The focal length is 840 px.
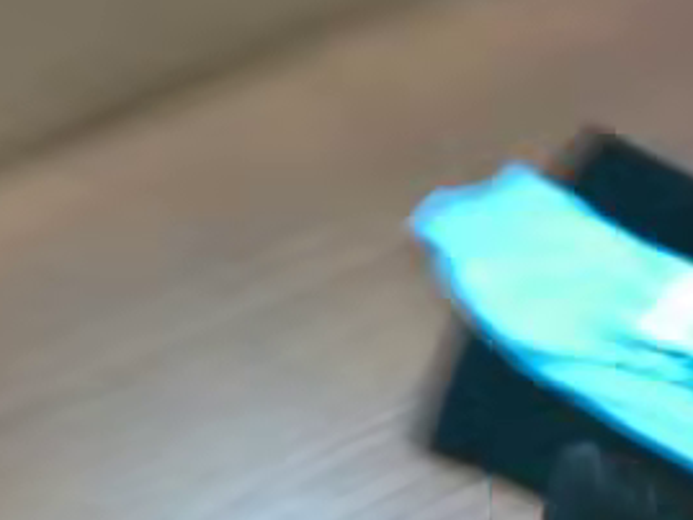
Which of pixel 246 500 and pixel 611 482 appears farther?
pixel 246 500

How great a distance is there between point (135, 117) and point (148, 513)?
0.847 feet

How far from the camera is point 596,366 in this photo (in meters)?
0.441

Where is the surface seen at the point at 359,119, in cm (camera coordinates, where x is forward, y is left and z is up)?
(54.7, -0.6, 9.0)

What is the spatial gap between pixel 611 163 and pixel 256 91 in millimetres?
221

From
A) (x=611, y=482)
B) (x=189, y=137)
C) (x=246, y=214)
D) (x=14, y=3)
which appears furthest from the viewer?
(x=189, y=137)

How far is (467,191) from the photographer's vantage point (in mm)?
515

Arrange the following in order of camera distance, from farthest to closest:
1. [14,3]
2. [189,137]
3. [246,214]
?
[189,137]
[246,214]
[14,3]

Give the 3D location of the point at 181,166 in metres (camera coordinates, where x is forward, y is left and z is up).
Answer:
(0.538, 0.108, 0.061)

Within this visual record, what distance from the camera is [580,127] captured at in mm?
534

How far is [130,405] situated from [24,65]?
0.685 ft

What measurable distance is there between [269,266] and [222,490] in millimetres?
131

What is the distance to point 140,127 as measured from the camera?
55.3cm

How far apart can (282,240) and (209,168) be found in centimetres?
7.4

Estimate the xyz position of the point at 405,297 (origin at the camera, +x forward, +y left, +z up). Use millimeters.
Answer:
(484, -29, -20)

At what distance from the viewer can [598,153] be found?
1.708 feet

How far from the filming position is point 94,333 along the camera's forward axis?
1.574 feet

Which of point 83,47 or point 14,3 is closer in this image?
point 14,3

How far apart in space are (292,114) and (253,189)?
0.063 m

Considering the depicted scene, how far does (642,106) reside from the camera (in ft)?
1.769

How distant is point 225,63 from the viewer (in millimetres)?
549

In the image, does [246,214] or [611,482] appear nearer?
[611,482]

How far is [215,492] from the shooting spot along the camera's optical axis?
432mm
